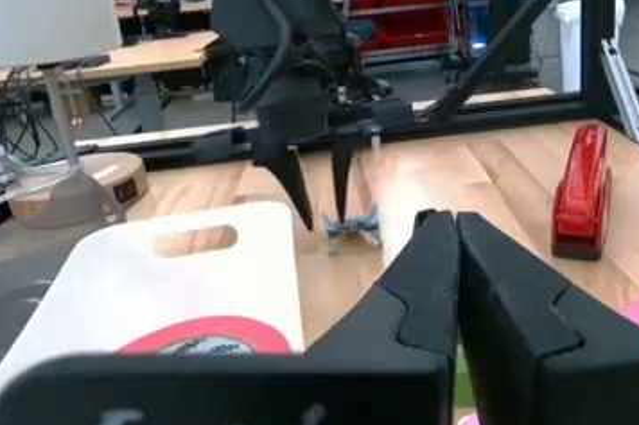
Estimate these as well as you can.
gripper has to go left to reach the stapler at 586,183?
No
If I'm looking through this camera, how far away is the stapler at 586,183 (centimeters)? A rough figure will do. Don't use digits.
Forty-nine centimetres
